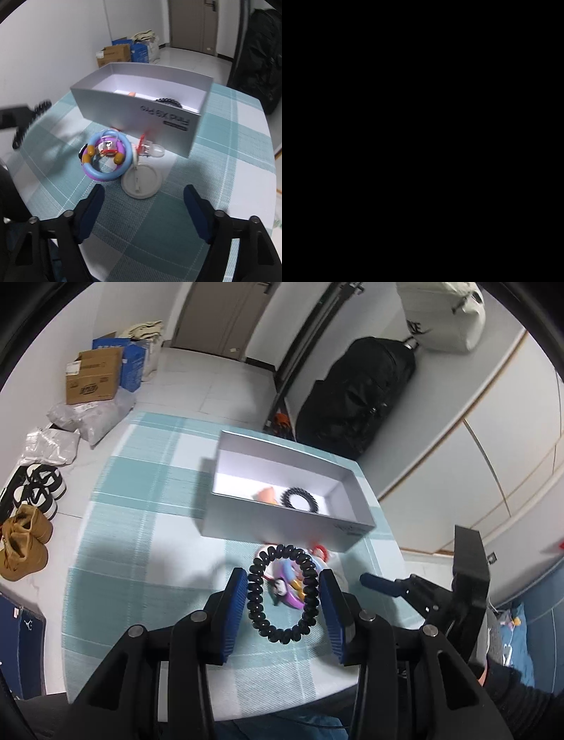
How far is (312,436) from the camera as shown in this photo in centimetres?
59.9

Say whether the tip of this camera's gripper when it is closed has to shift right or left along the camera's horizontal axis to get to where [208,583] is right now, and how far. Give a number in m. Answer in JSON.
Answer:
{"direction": "left", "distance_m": 0.065}

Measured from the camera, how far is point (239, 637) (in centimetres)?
16.5

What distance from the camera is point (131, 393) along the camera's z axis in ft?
2.548

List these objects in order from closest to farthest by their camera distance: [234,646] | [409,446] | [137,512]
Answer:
1. [234,646]
2. [137,512]
3. [409,446]

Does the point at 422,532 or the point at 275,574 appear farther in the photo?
the point at 422,532

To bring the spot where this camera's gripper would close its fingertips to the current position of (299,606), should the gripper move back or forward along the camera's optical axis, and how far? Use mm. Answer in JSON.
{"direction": "forward", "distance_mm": 57}

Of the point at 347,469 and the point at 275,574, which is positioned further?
the point at 347,469

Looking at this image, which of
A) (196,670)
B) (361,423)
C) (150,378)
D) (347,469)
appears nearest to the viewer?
(196,670)

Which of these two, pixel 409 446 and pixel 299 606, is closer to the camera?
pixel 299 606

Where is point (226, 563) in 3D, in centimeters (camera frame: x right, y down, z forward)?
(-5.2, 4.0, 20.2)

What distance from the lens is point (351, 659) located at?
64 mm

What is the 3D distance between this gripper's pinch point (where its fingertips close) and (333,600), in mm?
48

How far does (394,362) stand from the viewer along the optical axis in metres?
0.372

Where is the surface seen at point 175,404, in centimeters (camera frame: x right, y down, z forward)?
(-60.7, -67.0, 100.0)

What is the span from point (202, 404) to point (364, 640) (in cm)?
137.6

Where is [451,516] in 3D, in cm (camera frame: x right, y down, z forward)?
(70.5, -2.4, 69.7)

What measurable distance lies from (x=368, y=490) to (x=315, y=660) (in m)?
0.330

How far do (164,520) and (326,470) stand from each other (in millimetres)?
211

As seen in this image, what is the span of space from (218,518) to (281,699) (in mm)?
171

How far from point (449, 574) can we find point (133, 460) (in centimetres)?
190.8

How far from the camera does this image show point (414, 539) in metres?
0.837

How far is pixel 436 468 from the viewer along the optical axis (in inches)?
18.37

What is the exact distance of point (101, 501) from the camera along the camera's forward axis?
0.167 meters

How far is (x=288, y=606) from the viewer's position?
0.201 metres

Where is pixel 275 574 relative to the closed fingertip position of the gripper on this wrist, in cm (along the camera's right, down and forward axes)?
(-0.5, 1.3, 6.6)

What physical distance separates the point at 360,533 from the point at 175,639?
221mm
